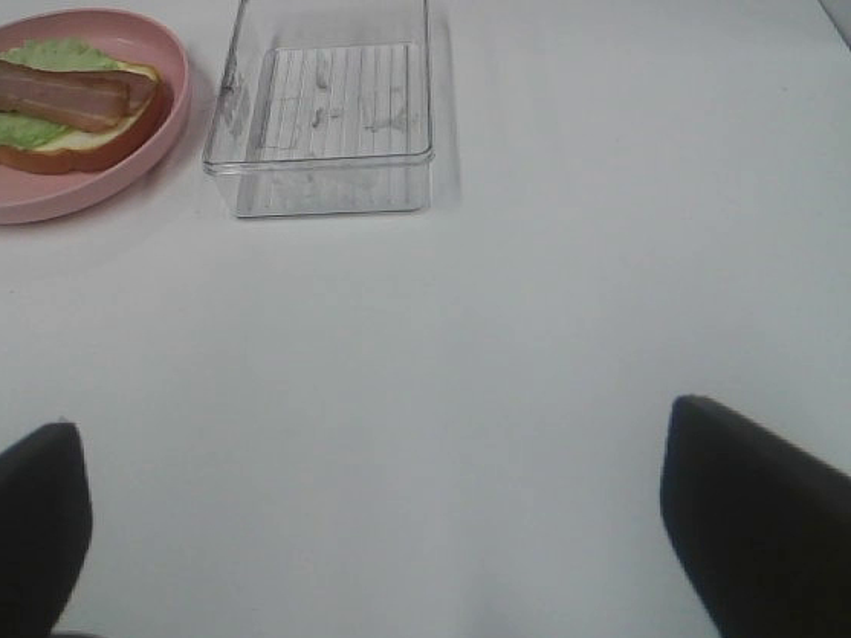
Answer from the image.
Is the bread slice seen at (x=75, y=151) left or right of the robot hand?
Going by the photo, left.

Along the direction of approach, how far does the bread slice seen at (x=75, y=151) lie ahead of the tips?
0.382 m more.

